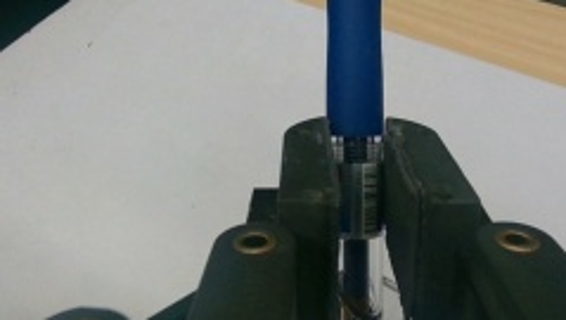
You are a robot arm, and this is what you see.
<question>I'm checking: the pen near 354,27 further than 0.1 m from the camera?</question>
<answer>no</answer>
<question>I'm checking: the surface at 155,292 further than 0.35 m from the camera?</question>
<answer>no</answer>
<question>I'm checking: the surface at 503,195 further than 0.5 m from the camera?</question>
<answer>no</answer>
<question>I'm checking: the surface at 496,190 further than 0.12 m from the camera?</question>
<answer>yes</answer>
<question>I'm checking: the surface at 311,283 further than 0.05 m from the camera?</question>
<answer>yes</answer>
